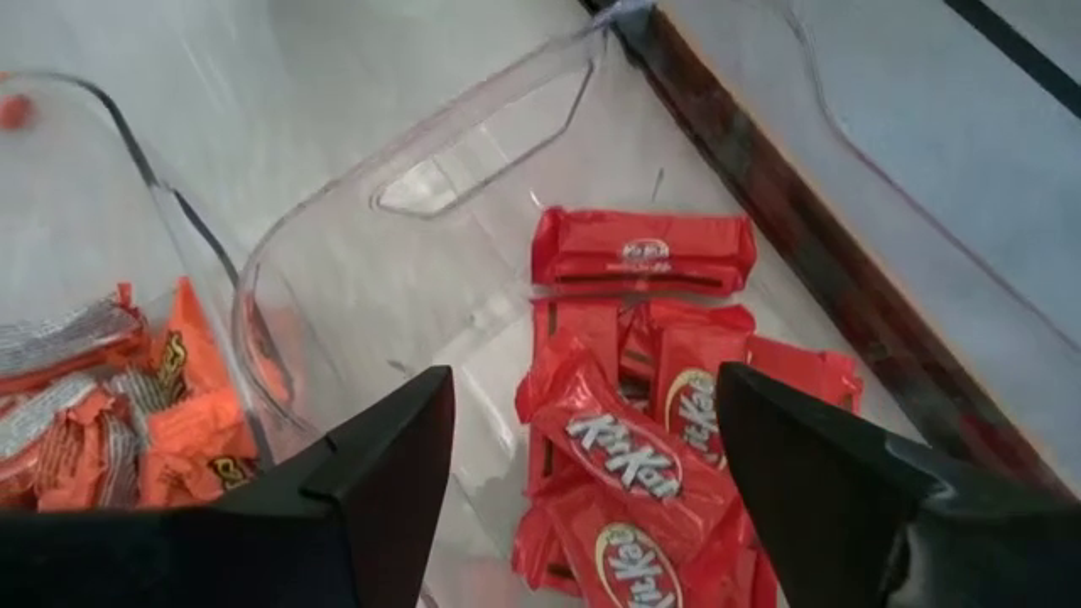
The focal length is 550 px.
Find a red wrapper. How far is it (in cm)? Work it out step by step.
Location: (602, 250)
Endpoints: (532, 249), (753, 259)
Span in pixels = sqrt((753 - 532)**2 + (259 - 249)**2) = 221 px
True span ~ 8.4 cm
Depth = focal length * true span / span in pixels = 550 * 8.4 / 221 = 20.9 cm
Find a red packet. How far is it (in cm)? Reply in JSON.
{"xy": [816, 372], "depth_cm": 19.5}
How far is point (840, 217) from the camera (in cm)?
22.3
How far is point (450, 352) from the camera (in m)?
0.23
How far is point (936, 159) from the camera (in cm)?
24.6
